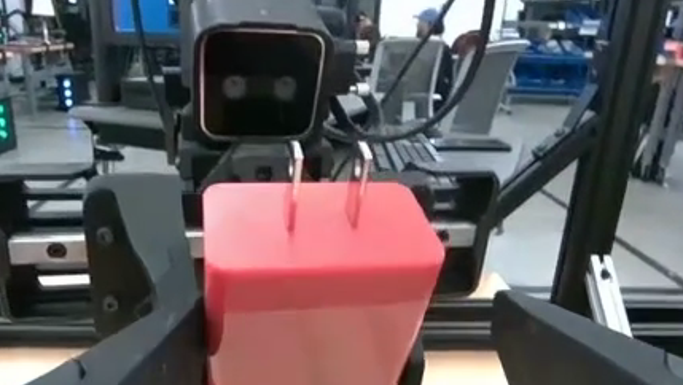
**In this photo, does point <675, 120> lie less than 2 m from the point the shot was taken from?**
No

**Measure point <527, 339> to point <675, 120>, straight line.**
Approximately 4.850 m

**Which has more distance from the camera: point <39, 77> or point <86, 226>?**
Point <39, 77>

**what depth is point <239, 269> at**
Approximately 0.090 m

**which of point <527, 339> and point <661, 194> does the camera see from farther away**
Point <661, 194>

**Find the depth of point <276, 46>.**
Approximately 0.178 m

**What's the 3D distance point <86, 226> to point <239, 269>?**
Approximately 0.087 m

